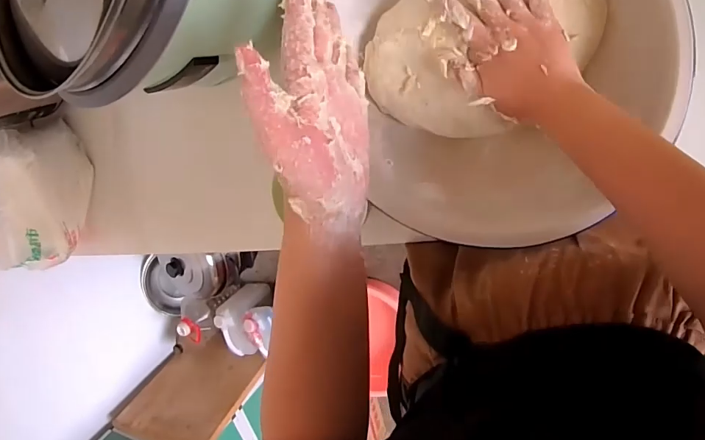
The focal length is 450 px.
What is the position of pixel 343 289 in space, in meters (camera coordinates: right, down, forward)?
(-0.006, 0.047, 0.305)

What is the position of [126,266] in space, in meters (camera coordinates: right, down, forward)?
(-0.850, 0.179, 1.541)

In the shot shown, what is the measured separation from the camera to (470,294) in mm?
380

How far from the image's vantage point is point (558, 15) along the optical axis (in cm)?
34.1

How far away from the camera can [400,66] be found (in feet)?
1.359

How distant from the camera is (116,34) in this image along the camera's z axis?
0.982 ft

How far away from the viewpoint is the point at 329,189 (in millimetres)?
259

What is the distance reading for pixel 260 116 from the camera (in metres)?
0.235

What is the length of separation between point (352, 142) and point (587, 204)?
0.225m

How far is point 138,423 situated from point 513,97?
1.384 meters

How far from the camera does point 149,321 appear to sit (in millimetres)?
1464

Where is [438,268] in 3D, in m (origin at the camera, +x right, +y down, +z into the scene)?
(0.086, 0.049, 0.450)

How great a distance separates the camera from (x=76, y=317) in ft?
4.610

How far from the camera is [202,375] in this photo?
4.386ft

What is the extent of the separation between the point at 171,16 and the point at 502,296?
34.4cm
